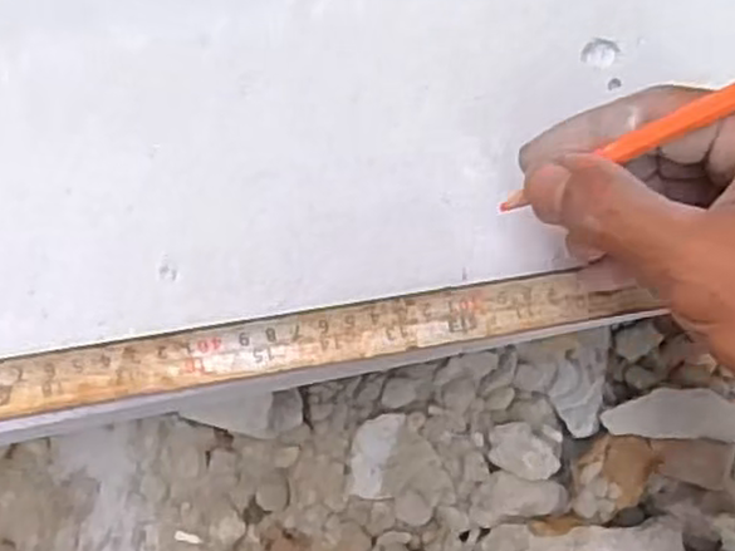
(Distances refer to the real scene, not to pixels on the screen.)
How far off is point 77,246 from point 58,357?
42mm

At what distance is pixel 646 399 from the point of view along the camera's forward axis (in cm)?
45.6

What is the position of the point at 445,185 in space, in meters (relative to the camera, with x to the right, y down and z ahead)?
(0.032, -0.035, 0.355)

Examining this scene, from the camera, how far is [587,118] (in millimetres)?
288

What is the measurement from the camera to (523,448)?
1.536ft

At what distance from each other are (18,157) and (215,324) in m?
0.095

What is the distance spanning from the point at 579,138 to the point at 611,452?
0.792 ft

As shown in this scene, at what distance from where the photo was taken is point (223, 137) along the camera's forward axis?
1.164 feet

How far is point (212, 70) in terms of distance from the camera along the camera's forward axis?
14.20 inches

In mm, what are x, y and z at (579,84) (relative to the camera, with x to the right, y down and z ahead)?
(88, -77, 363)

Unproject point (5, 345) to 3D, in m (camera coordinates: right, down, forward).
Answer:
(-0.130, 0.027, 0.340)

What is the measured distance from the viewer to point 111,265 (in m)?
0.347

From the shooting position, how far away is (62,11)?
0.364 m

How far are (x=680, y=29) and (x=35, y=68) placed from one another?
25.7 cm

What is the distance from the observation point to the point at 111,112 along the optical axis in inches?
14.07

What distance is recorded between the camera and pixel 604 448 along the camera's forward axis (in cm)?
47.2
